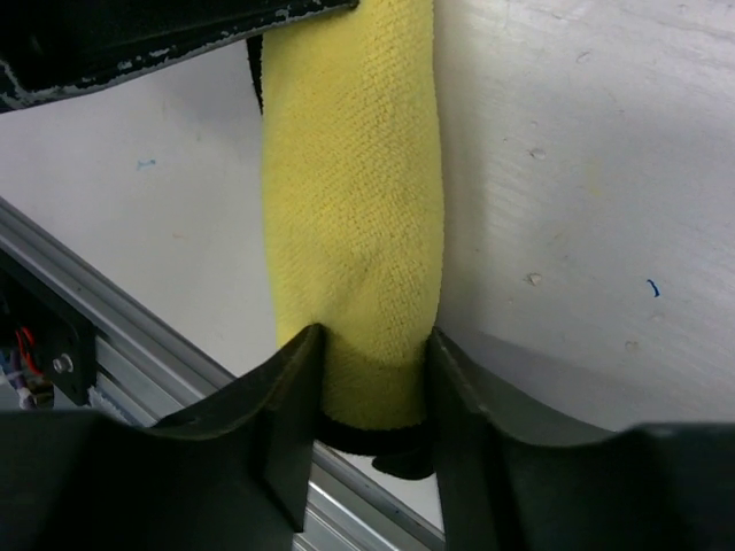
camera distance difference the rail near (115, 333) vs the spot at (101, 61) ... 17.2 cm.
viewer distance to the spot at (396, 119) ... 12.3 cm.
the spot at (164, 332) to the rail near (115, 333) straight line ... 4.6 cm.
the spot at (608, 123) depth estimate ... 11.2 cm.
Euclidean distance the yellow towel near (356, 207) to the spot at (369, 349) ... 4.2 cm.
